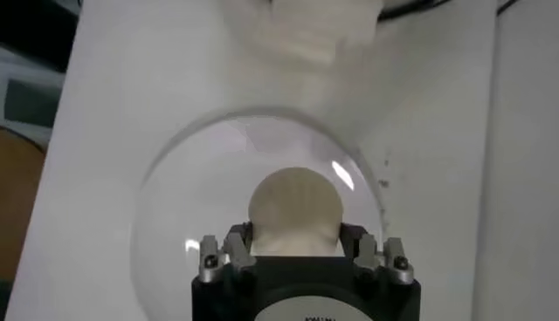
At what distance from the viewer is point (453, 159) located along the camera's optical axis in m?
0.414

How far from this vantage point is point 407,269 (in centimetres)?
14.9

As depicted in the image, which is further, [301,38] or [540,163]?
[540,163]

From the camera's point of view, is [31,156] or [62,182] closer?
[62,182]

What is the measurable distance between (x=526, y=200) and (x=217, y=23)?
46.1 centimetres

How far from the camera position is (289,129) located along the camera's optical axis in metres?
0.373

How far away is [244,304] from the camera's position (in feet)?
0.427

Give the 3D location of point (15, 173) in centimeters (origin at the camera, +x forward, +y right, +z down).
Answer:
(103.9, -96.8, 3.4)

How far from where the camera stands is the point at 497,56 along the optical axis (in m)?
0.432

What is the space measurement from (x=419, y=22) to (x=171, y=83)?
0.370 m

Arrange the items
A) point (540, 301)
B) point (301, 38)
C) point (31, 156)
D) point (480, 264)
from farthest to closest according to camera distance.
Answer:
point (31, 156), point (480, 264), point (540, 301), point (301, 38)

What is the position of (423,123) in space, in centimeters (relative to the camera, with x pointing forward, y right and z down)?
(41.5, 20.2, -5.8)

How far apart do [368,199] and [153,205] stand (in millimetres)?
269

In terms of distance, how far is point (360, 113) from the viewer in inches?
16.05

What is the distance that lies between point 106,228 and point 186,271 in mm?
116

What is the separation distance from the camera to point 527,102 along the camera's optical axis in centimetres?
37.6

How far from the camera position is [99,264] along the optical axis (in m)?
0.360

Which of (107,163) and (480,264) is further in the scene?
(480,264)

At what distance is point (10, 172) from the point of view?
1038mm

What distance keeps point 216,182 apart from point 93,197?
15.8 cm

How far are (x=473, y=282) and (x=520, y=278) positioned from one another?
0.204 feet

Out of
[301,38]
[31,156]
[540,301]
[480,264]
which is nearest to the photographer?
[301,38]

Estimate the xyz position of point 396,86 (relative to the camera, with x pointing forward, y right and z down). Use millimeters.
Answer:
(416, 163, -111)
